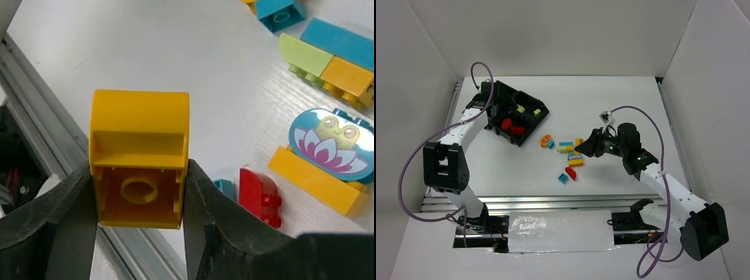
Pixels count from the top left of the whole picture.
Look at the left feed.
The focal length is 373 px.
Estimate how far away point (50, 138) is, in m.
0.538
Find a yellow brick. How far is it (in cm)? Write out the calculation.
Position in the image: (139, 165)
Edges: (88, 157), (188, 161)
Size in the image = sqrt((188 - 88)^2 + (161 - 157)^2) = 100 px
Physical size: about 3.4 cm
Depth = focal length * physical size / size in the image = 373 * 3.4 / 100 = 12.7 cm
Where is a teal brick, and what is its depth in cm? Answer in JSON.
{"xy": [280, 7], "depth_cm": 30.2}
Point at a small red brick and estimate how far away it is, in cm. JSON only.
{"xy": [261, 196], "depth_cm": 27.9}
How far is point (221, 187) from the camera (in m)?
0.316
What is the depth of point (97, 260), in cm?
40.8
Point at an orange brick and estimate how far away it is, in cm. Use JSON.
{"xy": [317, 181], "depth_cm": 25.4}
